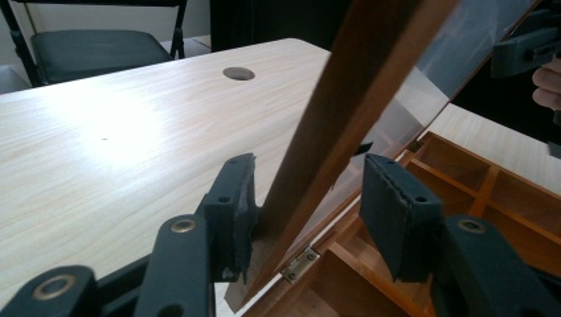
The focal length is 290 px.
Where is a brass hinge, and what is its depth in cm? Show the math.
Location: (301, 264)
Endpoints: (286, 279), (314, 251)
Size in pixels = sqrt((314 - 286)^2 + (279 - 251)^2) = 40 px
True size: about 2.3 cm
Distance from the camera = focal length * true size / size in pixels = 290 * 2.3 / 40 = 16.7 cm
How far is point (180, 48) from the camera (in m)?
1.030
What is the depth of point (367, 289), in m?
0.158
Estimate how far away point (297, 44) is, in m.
0.613
